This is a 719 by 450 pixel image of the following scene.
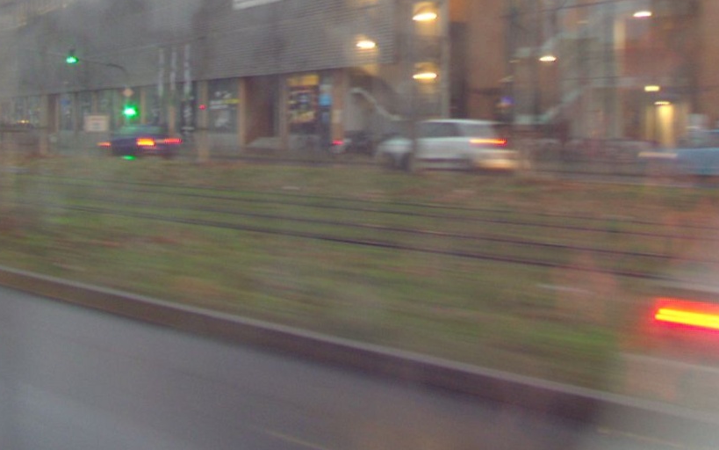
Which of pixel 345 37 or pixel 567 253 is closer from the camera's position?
pixel 567 253

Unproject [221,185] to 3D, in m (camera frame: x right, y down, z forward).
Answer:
(-3.52, -0.94, 22.14)

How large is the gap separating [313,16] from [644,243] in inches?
1629

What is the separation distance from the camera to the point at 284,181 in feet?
75.0

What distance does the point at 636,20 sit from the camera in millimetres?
40587

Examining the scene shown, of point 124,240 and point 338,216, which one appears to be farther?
point 338,216

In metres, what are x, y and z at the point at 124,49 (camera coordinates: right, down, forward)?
(-20.53, -14.66, 73.87)

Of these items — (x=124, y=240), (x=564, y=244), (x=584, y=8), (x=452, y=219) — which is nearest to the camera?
(x=124, y=240)

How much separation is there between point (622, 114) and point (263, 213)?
92.8ft

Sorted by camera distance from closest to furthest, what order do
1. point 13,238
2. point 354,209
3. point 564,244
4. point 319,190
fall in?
point 13,238 < point 564,244 < point 354,209 < point 319,190

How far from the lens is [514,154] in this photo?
73.5 ft

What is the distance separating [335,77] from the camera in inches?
1971

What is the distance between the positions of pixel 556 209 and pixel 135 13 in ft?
200

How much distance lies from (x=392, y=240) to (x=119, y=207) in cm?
660

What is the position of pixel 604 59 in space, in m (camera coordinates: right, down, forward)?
(11.04, -7.27, 40.12)

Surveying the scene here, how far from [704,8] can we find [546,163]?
19.3 meters

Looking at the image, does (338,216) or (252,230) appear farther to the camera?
(338,216)

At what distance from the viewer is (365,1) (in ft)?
152

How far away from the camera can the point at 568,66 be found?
41.6 metres

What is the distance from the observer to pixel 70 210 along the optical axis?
15530mm

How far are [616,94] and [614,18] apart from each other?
3.30 m

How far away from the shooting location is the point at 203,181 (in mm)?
23410

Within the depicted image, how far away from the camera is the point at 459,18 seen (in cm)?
4945
